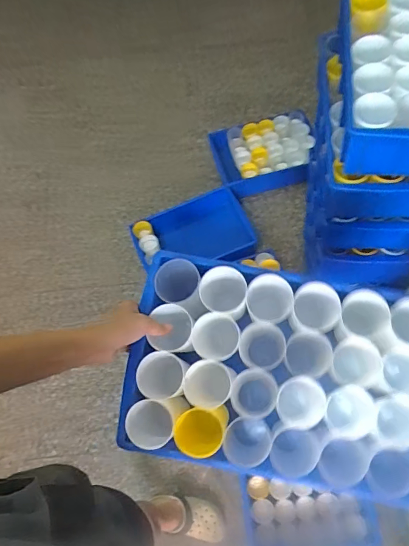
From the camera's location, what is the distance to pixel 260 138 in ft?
5.115

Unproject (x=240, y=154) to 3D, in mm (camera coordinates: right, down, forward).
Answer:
(153, -443, 1586)

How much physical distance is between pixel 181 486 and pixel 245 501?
0.219 m

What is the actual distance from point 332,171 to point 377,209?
0.374ft

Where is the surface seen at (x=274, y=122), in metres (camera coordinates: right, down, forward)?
(0.289, -0.578, 1.625)

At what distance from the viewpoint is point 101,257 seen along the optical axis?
153.9cm

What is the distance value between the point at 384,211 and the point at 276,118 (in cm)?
101.6

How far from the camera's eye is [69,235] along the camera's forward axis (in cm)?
159.0

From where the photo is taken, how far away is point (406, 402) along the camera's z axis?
461 mm

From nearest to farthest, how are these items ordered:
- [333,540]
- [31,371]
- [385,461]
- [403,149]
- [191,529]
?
1. [31,371]
2. [385,461]
3. [403,149]
4. [333,540]
5. [191,529]

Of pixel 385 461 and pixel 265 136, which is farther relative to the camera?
pixel 265 136

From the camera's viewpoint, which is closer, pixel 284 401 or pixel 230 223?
pixel 284 401

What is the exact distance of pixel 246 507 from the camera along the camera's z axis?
1.040m

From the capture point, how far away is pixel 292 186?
155.3cm

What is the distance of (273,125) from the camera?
5.266ft

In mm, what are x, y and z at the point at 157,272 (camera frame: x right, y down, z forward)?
(-60, 4, 554)

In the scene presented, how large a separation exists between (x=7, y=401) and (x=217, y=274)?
1.160 meters

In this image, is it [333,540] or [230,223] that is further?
[230,223]

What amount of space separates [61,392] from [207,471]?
1.838 ft

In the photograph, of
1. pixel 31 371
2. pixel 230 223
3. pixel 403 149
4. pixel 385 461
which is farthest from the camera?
pixel 230 223

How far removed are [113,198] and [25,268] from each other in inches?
16.74

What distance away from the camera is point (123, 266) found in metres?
1.509

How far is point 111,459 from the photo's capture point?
48.24 inches
